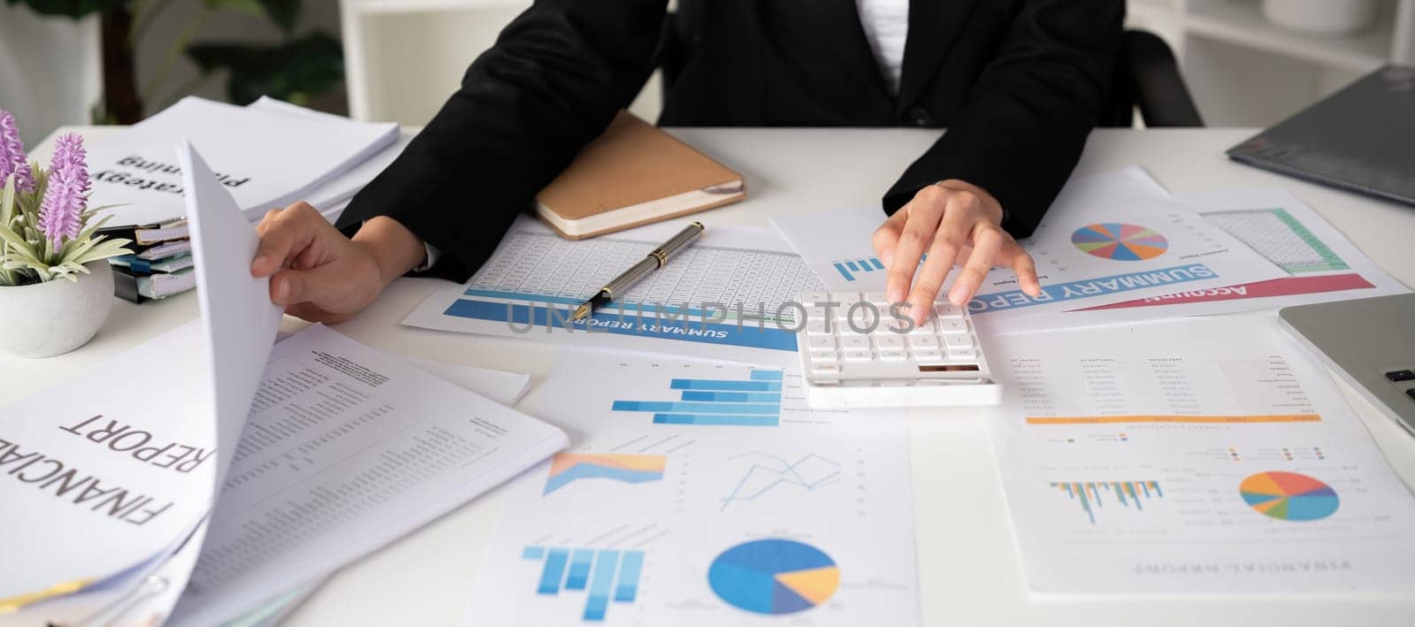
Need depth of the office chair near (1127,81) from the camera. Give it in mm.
Roughly 1476 mm from the viewpoint.
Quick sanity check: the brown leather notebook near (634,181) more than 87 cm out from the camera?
Yep
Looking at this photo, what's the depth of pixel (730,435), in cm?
94.2 cm from the camera.
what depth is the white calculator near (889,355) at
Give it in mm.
983 mm or so.
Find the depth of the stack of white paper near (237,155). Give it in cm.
Approximately 122.4 cm.
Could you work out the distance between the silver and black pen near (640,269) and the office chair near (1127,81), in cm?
It comes to 57.6 cm.
